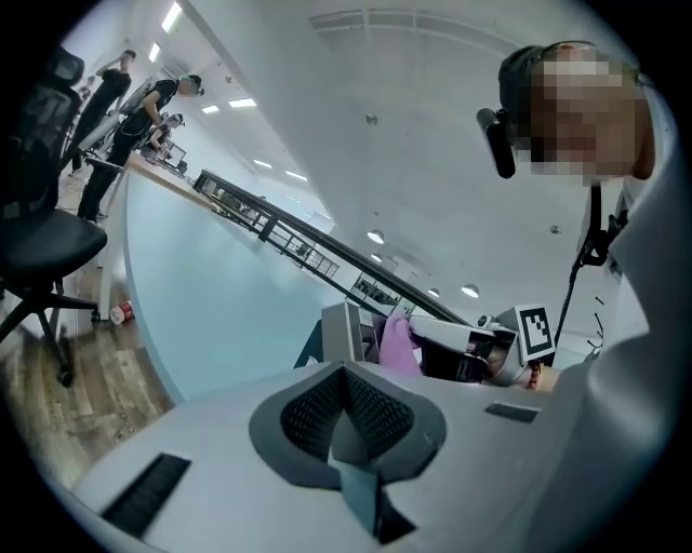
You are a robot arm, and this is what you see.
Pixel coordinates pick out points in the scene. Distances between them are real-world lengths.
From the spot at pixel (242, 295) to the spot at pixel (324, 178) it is 4.1 m.
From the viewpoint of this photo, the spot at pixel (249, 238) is 0.8 m away.
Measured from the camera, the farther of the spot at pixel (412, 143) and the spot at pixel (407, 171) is the spot at pixel (407, 171).
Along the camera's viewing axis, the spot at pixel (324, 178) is 3.6 m out.
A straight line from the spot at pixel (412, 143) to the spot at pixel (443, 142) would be 0.6 m long.
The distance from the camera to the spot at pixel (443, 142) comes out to 2.0 m.
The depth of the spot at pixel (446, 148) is 2.1 m.
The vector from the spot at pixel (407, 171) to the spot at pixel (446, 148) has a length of 1.0 m.
